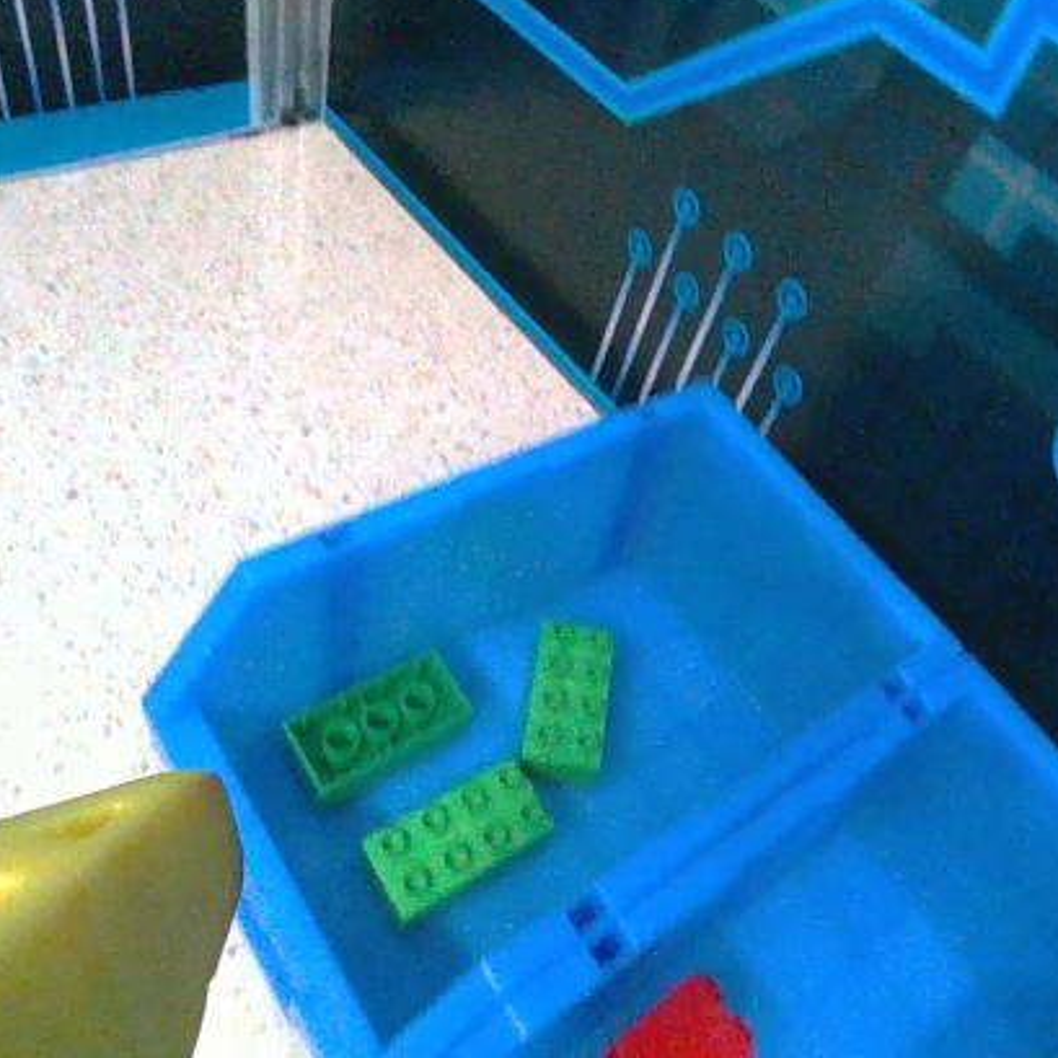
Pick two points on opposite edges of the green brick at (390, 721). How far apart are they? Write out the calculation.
Physical size ≈ 6.6 cm
Opposite edges: (300, 766), (459, 687)
Size in pixels = sqrt((459 - 300)^2 + (766 - 687)^2) = 178 px
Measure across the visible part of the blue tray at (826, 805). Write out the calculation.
Physical size ≈ 30.0 cm
Opposite edges: (153, 720), (1028, 720)
Size in pixels = 1028 - 153 = 875 px
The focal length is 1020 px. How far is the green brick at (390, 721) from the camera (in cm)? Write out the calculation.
Distance = focal length * physical size / size in pixels = 1020 * 6.6 / 178 = 37.8 cm
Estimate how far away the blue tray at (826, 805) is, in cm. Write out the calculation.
Distance = focal length * physical size / size in pixels = 1020 * 30.0 / 875 = 35.0 cm
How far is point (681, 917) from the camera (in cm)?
28.1
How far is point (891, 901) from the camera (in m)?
0.412
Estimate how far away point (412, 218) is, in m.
0.632
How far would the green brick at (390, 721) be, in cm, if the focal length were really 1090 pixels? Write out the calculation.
Distance = focal length * physical size / size in pixels = 1090 * 6.6 / 178 = 40.4 cm
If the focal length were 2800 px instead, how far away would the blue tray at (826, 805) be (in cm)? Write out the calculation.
Distance = focal length * physical size / size in pixels = 2800 * 30.0 / 875 = 96.0 cm
